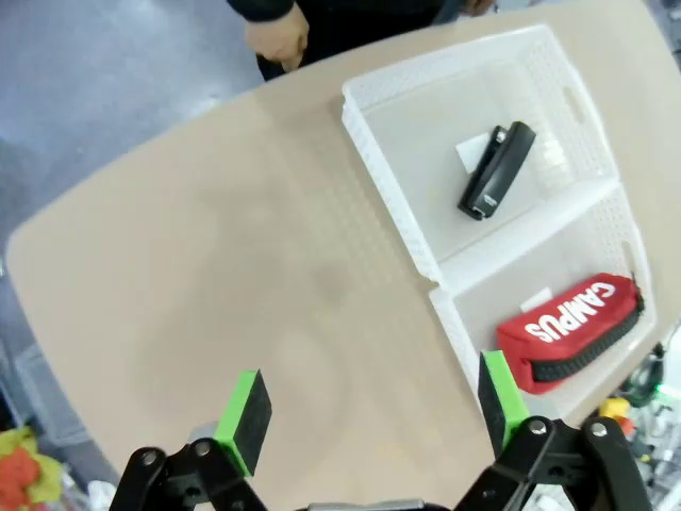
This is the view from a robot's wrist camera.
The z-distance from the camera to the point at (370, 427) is 40.9 cm.
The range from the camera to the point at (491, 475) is 7.5 cm.
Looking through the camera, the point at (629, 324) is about 35.8 cm away.
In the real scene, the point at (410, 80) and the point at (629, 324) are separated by 37.0 cm, point to point.
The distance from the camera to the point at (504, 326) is 41.0 cm.
